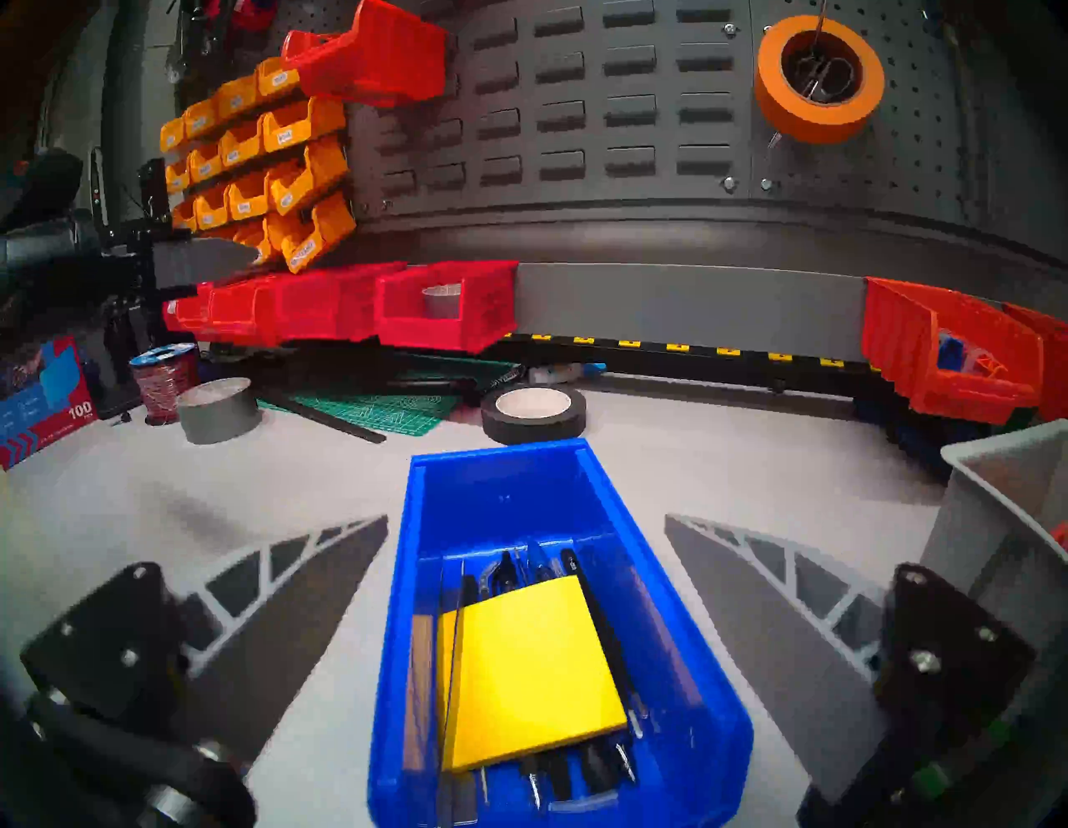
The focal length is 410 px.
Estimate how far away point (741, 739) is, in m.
0.087
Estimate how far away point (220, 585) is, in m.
0.063
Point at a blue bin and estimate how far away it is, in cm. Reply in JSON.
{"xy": [472, 504], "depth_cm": 24.6}
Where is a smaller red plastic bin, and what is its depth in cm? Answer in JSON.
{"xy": [487, 283], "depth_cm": 40.1}
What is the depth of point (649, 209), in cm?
41.2
